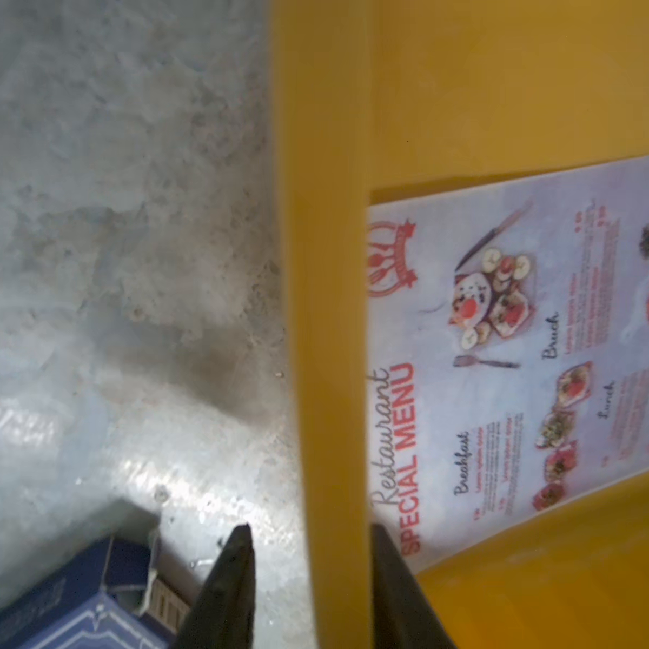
**Question:** Should a hand pushing the dark blue card at x=77, y=613 toward the gripper rest on its right side, camera's view?
**Answer:** no

**Question:** Would rotating the camera to the left push the dark blue card at x=77, y=613 further from the centre of view?
**Answer:** no

